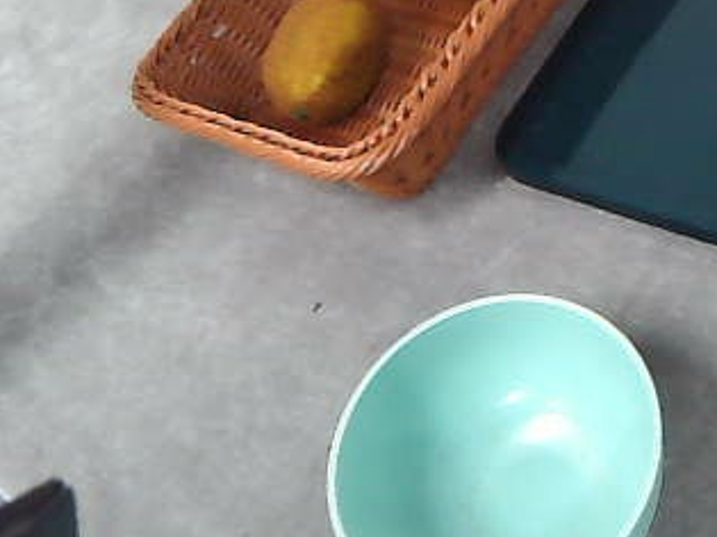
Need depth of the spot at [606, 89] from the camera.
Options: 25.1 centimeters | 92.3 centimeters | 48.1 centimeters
48.1 centimeters

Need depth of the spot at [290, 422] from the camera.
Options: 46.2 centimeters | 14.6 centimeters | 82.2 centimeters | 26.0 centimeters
46.2 centimeters

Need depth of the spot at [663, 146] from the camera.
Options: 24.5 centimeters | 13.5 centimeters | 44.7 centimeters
44.7 centimeters

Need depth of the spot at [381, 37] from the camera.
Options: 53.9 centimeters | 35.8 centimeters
53.9 centimeters

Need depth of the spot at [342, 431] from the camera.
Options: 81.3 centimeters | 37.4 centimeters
37.4 centimeters

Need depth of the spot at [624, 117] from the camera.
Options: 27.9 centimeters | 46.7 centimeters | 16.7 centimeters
46.7 centimeters

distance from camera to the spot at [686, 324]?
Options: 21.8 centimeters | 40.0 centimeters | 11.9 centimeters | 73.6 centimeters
40.0 centimeters

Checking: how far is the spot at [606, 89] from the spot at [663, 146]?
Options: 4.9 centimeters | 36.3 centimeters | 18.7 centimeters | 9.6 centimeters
4.9 centimeters

